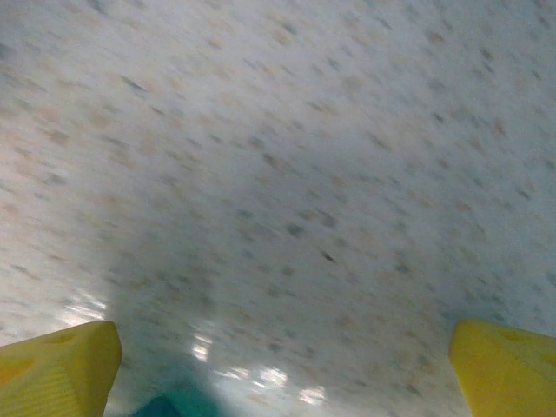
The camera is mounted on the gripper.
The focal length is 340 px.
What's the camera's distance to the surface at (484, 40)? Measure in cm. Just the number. 9.0
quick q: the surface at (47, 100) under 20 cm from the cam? Yes.
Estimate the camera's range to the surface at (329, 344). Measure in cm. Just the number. 9.8
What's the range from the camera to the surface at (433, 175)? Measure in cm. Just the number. 9.3
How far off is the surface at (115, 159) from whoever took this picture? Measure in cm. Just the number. 9.6
